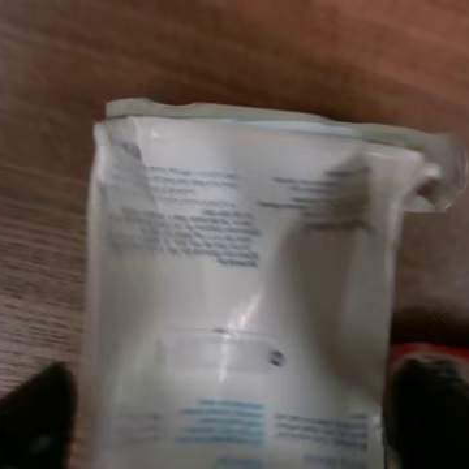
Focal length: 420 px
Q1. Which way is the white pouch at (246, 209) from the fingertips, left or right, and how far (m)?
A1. right: 0.003 m

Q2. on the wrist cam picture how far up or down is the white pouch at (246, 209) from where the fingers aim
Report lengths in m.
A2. up: 0.035 m

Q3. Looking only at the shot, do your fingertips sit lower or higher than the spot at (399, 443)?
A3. higher

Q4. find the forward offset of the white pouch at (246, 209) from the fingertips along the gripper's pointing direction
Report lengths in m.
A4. about 0.019 m

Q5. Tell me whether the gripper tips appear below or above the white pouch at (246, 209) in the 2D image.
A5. below

